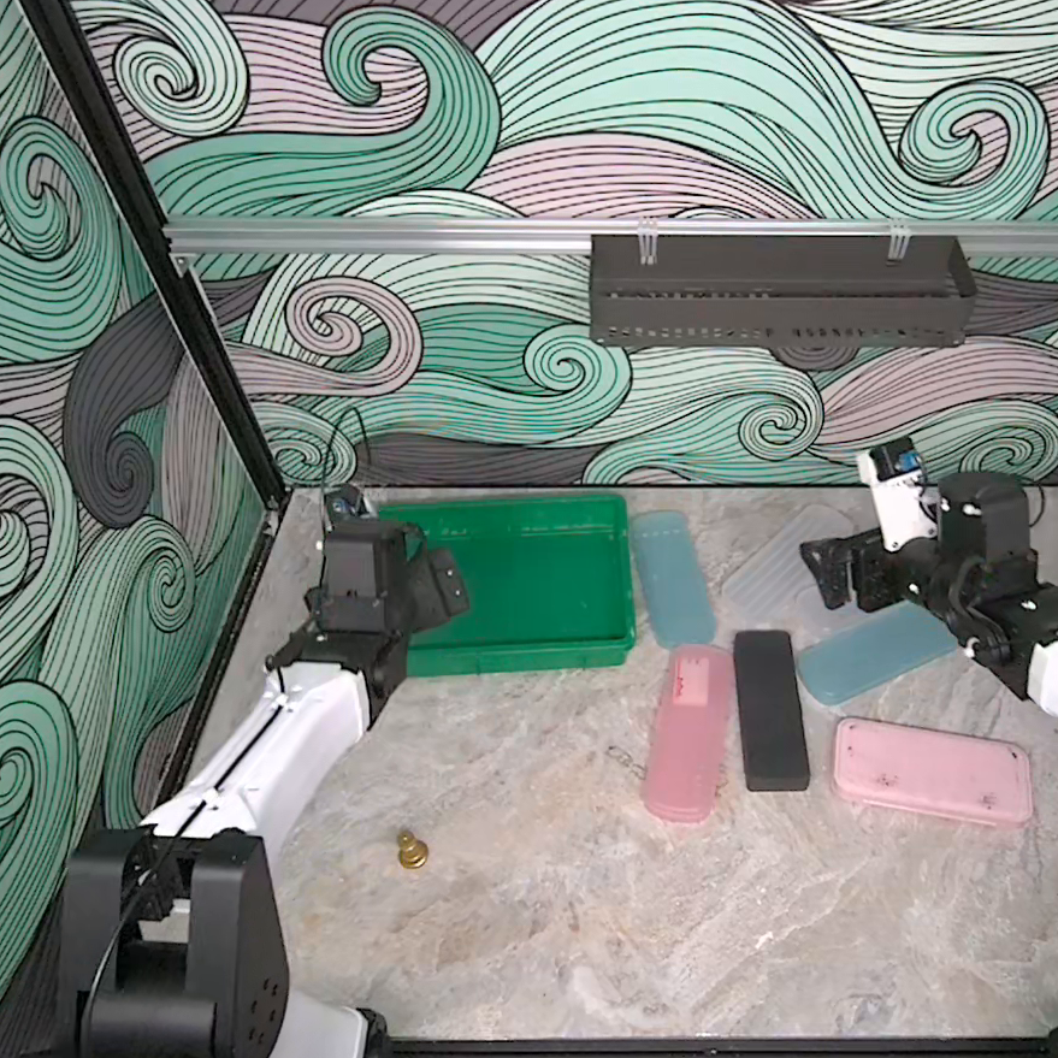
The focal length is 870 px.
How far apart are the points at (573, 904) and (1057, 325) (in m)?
0.887
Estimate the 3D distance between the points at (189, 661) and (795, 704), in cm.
73.2
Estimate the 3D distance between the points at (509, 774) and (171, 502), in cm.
51.3
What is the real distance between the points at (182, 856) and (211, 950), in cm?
5.5
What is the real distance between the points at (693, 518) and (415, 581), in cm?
49.4
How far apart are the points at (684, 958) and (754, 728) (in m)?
0.261
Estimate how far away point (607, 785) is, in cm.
95.1
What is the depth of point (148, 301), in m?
0.983
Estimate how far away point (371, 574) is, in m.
0.673
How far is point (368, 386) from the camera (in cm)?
114.3
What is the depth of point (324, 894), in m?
0.878
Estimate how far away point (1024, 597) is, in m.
0.637
